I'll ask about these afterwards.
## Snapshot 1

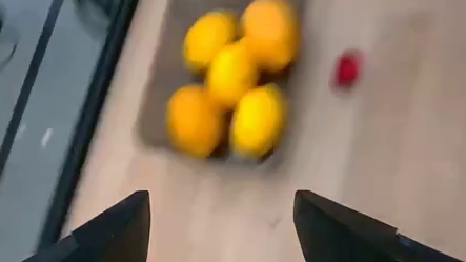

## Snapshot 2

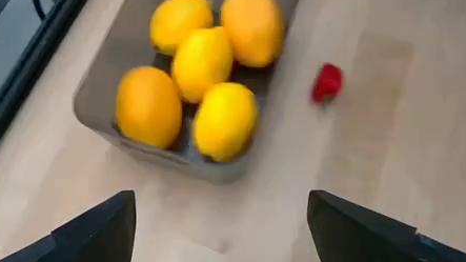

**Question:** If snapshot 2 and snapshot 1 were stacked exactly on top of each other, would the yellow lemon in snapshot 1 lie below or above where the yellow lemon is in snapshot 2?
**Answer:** above

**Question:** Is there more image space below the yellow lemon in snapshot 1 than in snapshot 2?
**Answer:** yes

